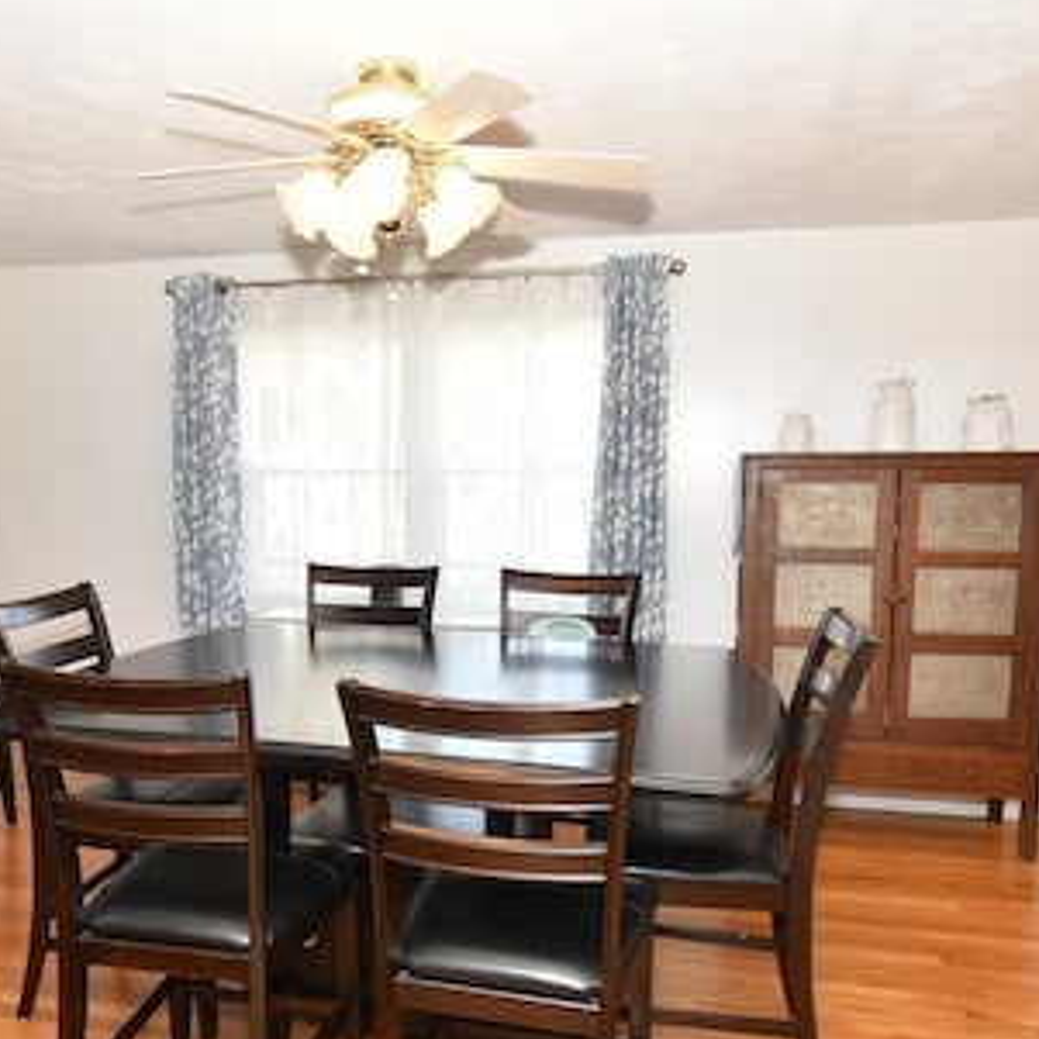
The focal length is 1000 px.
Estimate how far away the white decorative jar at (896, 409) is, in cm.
371.1
